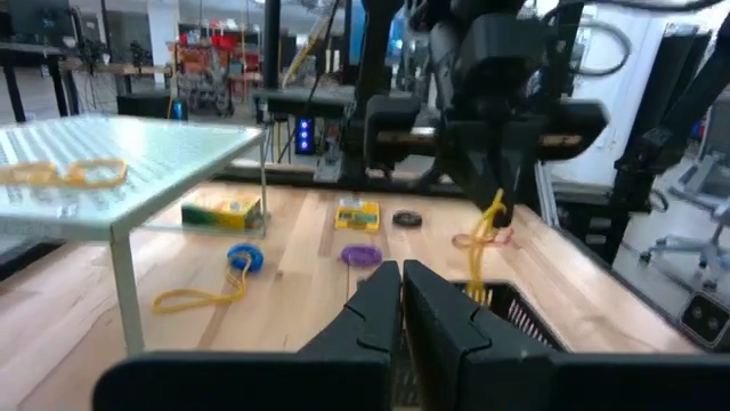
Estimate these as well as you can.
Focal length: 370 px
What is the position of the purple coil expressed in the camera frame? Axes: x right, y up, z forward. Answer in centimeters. (-1.0, -6.4, 50.2)
